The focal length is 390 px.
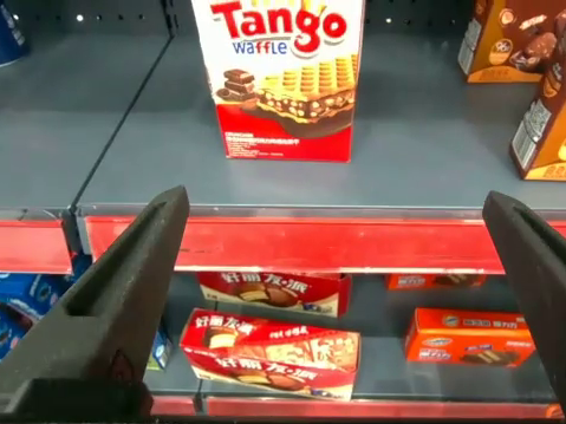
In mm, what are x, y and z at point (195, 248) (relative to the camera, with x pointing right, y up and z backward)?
(-67, -28, -304)

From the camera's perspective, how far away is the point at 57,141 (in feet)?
1.160

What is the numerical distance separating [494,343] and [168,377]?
515 millimetres

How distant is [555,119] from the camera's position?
0.250 m

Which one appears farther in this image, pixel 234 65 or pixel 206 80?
pixel 206 80

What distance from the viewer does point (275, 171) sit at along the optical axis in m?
0.320

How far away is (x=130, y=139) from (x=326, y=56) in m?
0.190

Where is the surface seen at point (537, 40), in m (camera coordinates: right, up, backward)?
(0.251, 0.170, -0.361)

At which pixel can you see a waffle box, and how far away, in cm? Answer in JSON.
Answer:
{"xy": [284, 77], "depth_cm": 28.0}

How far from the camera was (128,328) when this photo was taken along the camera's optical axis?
83 millimetres

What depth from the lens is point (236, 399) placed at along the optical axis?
1.973 ft

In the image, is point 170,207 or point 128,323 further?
point 170,207

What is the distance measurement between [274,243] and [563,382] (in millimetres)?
232

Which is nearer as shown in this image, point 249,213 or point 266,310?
point 249,213

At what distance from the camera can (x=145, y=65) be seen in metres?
0.440

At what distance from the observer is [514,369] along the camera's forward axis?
1.987 ft

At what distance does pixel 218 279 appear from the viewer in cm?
67.0

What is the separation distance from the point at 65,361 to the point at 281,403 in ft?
1.959
